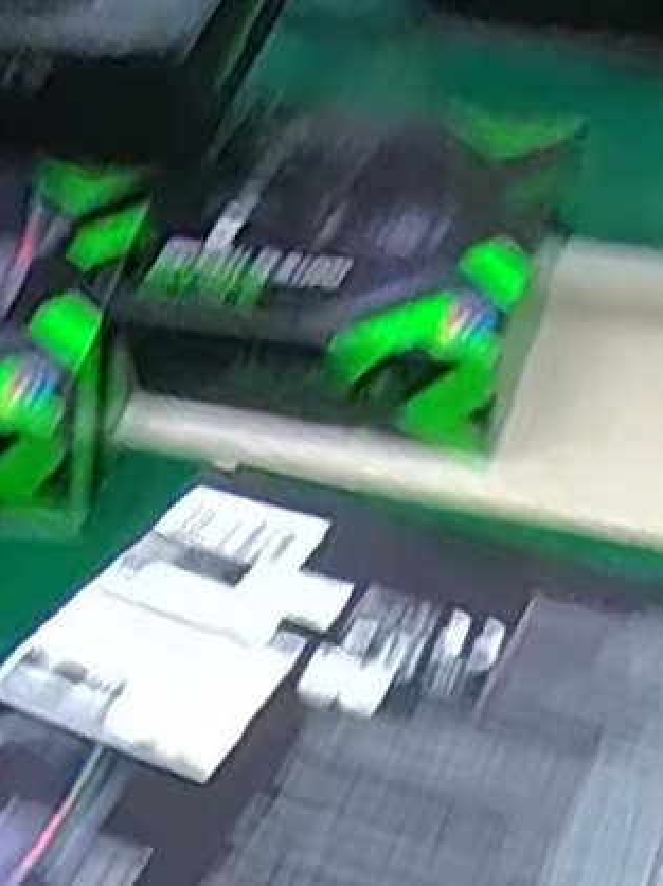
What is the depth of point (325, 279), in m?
0.613
